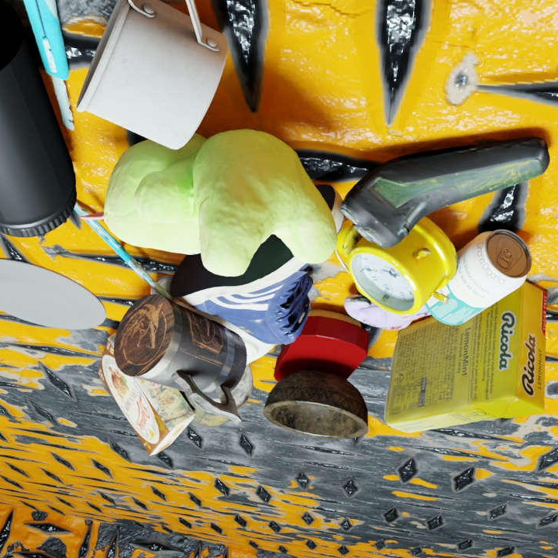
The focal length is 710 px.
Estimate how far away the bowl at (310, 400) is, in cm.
82.6
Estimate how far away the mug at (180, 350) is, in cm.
68.5
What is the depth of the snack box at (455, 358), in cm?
70.6
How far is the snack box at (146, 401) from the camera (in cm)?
95.2
